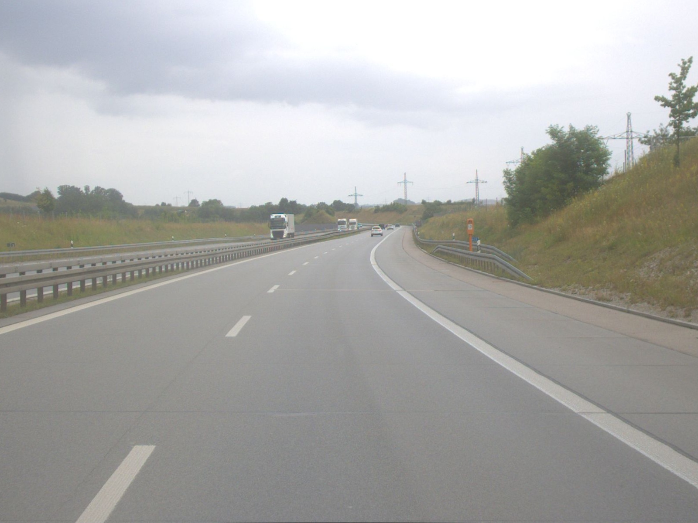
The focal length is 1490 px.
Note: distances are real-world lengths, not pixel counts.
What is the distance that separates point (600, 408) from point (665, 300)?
18.2 m

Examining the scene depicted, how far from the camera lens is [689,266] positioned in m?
35.6

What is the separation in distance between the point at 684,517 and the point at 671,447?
2.80m

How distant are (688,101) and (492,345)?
45058 mm

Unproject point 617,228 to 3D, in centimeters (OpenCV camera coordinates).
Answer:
(1016, -125, 5680)

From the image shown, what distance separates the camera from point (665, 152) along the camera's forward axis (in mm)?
79250

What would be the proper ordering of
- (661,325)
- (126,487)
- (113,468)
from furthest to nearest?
(661,325) > (113,468) > (126,487)

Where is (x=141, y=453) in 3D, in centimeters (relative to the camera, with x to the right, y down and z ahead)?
(-143, 132, 1028)

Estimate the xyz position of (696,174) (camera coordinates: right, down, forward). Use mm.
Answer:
(13673, -3380, 58842)

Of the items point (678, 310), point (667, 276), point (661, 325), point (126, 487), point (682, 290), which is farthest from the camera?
point (667, 276)

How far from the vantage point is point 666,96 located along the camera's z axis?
211 ft

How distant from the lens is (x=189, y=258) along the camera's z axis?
60.4 meters

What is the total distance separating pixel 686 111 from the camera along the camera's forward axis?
63.7 m

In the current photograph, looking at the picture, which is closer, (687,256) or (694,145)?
(687,256)

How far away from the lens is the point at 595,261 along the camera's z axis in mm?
49836

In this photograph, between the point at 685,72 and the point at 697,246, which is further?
the point at 685,72

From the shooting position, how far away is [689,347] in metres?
20.9

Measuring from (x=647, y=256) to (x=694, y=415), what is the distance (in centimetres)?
3023

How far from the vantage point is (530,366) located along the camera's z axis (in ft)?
57.4

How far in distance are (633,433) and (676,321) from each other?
1577 cm

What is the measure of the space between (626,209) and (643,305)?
31644mm

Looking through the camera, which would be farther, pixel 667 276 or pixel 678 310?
pixel 667 276

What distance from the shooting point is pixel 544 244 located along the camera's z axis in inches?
2912
